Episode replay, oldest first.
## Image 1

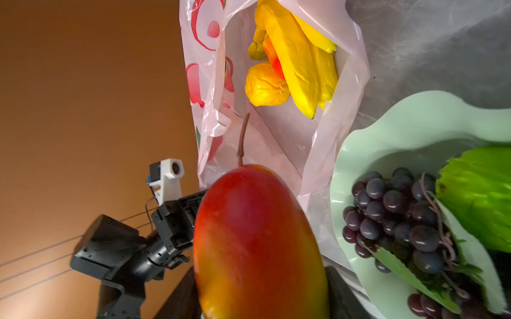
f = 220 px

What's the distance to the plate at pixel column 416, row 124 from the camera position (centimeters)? ~16.9 cm
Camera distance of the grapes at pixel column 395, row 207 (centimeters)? ~17.5 cm
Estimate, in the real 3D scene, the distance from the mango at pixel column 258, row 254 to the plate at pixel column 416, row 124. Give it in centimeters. ~17.2 cm
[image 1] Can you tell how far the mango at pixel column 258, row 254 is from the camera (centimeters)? ~7.2 cm
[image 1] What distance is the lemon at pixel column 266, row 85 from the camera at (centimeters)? ~33.3 cm
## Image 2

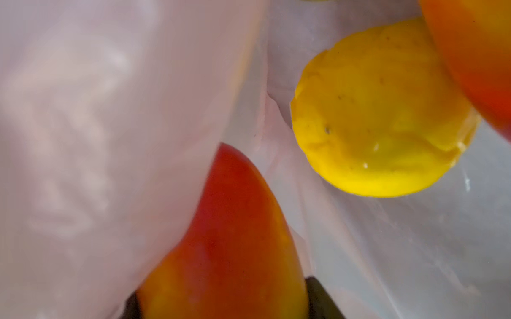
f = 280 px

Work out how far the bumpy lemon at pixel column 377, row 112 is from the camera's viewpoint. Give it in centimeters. ~10.7 cm
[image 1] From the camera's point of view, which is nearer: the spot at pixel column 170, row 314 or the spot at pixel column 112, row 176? The spot at pixel column 170, row 314
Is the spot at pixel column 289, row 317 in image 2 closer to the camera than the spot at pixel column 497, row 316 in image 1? Yes
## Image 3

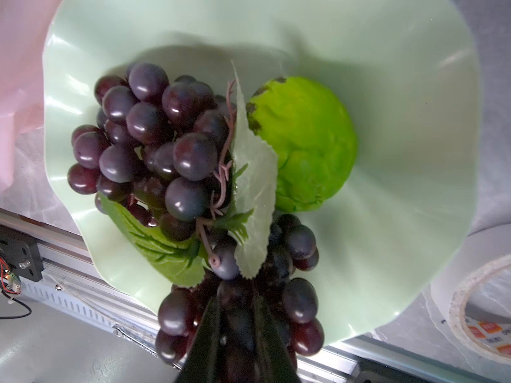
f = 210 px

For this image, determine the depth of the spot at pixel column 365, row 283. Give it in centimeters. ~12.7 cm
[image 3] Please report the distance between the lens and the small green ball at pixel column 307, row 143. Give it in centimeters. ~9.1 cm
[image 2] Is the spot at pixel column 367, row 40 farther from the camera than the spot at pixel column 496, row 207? No
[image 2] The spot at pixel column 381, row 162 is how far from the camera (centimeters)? ~11.4 cm
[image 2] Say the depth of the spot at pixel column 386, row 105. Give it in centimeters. ~10.5 cm
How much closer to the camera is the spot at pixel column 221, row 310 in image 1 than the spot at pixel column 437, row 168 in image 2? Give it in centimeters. 4.6 cm
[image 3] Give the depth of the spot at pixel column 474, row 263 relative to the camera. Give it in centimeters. ~14.7 cm
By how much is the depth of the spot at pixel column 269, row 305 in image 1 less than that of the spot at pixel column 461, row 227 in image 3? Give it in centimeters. 2.5 cm
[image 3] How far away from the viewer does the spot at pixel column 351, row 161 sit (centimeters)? ~10.2 cm
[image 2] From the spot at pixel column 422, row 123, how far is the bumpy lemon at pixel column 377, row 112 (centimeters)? ~1.6 cm
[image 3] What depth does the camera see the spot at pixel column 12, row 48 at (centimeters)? ~10.3 cm
